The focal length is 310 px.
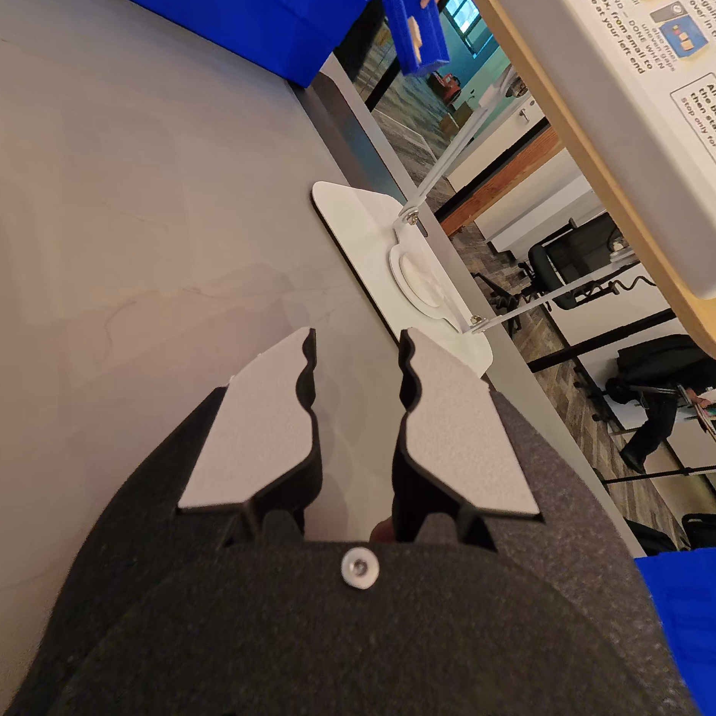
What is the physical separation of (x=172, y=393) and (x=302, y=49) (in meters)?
0.36

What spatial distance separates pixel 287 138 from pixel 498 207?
3.87 meters

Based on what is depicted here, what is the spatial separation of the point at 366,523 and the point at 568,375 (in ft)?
13.41

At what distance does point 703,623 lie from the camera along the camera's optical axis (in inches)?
8.53

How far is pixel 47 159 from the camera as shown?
0.13 metres

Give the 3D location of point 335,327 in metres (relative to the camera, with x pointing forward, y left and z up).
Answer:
(0.207, 0.015, 0.020)

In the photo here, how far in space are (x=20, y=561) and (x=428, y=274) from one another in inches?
12.33

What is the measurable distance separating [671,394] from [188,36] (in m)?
4.25

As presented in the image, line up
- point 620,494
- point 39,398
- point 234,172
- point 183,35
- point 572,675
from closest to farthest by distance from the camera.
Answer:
point 572,675, point 39,398, point 234,172, point 183,35, point 620,494

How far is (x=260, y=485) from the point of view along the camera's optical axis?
0.07 metres

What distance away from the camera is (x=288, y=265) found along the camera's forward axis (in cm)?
20.4

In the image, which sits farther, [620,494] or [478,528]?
[620,494]

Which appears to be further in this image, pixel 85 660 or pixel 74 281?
pixel 74 281

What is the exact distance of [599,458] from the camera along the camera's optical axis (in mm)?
2902

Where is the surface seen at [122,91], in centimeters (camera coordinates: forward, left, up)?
(17.4, 13.5, 15.2)

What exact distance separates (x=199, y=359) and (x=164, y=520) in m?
0.09

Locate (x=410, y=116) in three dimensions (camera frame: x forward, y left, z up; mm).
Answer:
(3826, -664, 3026)

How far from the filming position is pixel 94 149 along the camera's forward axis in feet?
0.49

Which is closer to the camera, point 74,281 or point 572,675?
point 572,675

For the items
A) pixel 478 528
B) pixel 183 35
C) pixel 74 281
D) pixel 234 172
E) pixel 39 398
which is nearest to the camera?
pixel 478 528

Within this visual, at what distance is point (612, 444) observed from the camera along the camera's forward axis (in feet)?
11.33

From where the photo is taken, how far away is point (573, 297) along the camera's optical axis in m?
2.26

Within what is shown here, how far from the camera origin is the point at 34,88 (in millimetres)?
142
